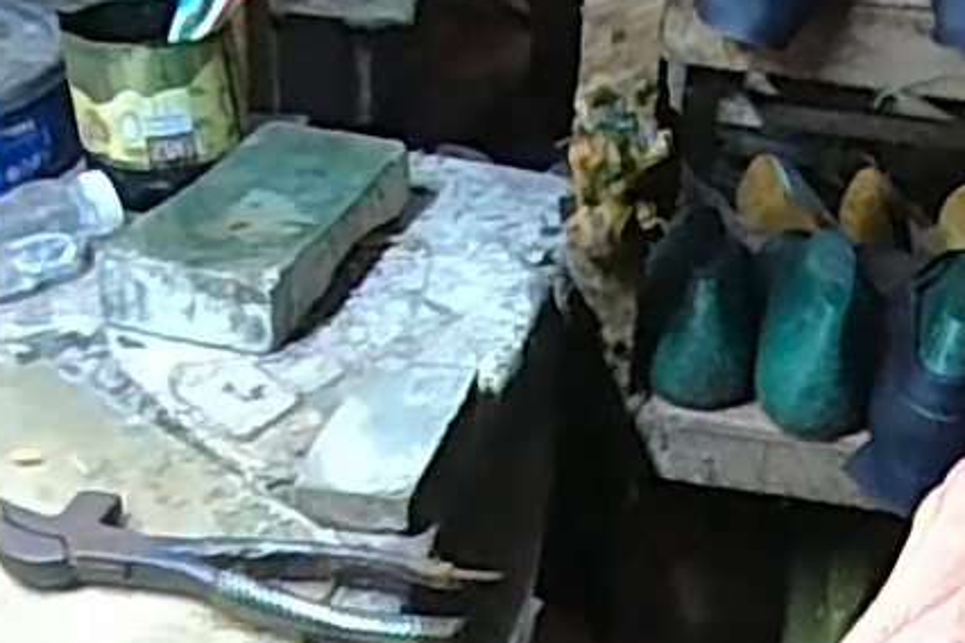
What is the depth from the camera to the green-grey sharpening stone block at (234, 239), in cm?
68.9
